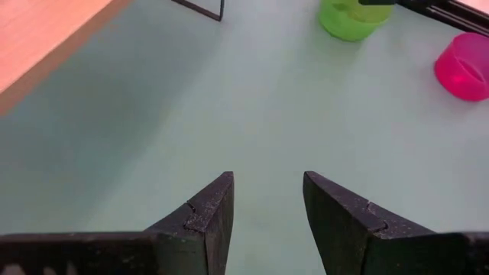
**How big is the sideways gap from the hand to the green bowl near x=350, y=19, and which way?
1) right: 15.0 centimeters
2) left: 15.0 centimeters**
1

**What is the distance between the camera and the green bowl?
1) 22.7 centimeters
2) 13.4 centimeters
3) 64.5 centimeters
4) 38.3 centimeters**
4

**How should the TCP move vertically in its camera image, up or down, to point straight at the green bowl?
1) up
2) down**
1

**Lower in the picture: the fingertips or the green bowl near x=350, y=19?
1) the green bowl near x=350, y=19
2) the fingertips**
2

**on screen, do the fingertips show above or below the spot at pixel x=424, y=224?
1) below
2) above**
2

